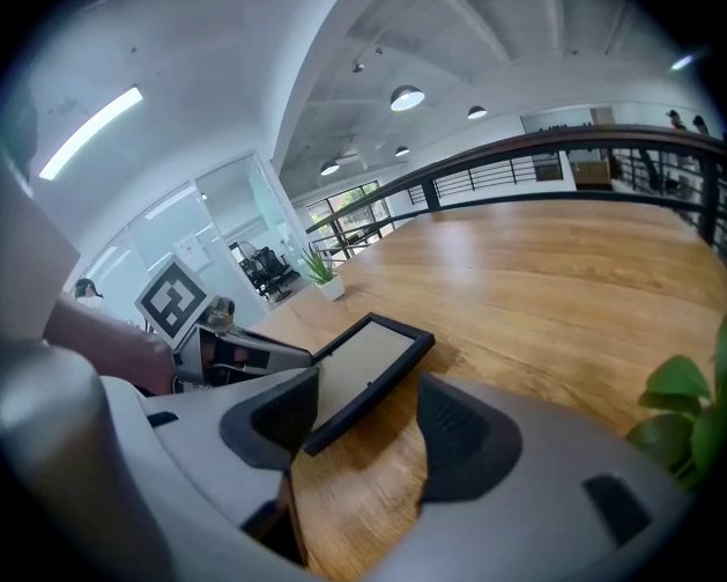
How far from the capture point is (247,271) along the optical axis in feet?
11.672

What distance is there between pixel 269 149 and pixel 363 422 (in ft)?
9.496

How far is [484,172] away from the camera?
12.305ft

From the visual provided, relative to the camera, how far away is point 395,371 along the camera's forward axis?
150 millimetres

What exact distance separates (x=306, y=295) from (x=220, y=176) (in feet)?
8.765

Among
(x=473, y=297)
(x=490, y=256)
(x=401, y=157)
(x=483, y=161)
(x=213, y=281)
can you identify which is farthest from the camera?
(x=401, y=157)

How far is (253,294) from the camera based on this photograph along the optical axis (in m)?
2.202

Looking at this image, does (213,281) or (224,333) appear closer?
(224,333)

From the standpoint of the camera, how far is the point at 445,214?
63.7cm

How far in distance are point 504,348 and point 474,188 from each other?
19.268ft

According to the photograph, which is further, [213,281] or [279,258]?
[279,258]

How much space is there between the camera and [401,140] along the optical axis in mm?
4413

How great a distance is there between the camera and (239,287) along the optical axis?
6.821 feet

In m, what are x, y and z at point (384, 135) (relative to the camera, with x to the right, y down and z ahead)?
(0.599, -4.607, 4.124)

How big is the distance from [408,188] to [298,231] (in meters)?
1.900

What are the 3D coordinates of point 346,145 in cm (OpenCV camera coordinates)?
(-48.4, -390.2, 384.2)

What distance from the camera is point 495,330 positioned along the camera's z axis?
6.32 inches

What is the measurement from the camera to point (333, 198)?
16.018 feet

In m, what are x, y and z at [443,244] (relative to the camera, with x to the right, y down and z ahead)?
(0.197, -0.114, 0.399)

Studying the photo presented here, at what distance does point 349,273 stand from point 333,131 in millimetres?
4769

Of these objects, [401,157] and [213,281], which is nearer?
[213,281]

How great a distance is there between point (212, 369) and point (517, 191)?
18.856ft

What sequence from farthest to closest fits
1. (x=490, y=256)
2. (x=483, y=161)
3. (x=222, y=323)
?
(x=483, y=161) > (x=490, y=256) > (x=222, y=323)
